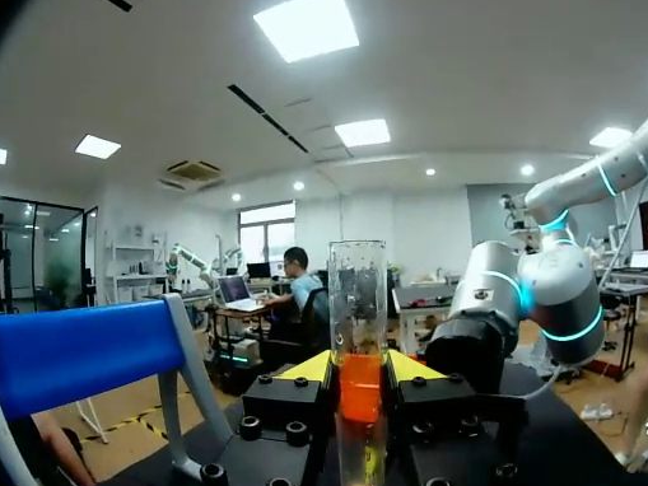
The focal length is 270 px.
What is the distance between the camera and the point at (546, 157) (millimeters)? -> Roughly 3044 mm.
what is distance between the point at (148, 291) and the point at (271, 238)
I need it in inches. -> 118.4 in
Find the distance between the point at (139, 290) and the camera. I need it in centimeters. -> About 369.9 cm from the camera.
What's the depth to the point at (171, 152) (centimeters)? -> I'd estimate 308.4 cm.
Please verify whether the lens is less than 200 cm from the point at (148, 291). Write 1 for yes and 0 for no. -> 0
